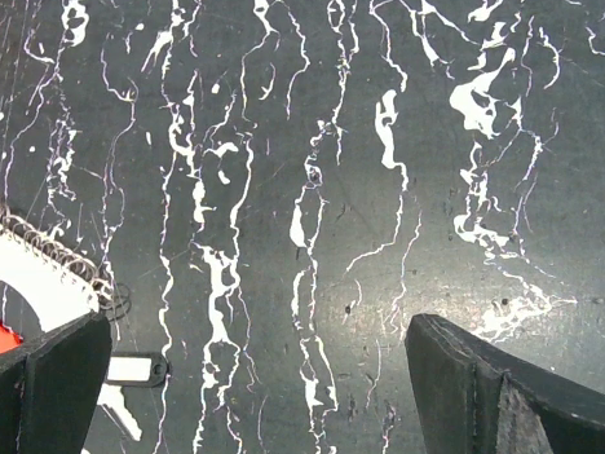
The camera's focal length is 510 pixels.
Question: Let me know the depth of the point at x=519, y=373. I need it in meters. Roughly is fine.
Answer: 0.09 m

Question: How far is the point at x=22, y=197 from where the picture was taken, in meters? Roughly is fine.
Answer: 0.38 m

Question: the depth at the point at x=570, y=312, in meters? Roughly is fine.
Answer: 0.27 m

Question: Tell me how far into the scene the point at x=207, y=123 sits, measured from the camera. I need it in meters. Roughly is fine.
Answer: 0.36 m

